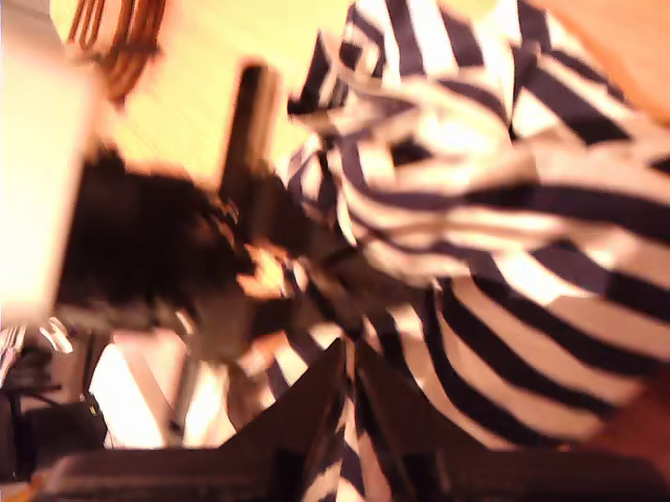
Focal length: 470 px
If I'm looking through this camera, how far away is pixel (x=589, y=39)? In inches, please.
The depth is 7 inches.

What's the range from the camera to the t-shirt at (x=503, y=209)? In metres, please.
About 0.20 metres.

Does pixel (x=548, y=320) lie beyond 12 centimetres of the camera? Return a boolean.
true

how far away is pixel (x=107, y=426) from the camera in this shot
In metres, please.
About 0.47 metres.

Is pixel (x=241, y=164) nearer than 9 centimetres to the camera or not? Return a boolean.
false

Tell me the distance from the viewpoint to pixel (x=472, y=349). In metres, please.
Approximately 0.20 metres.

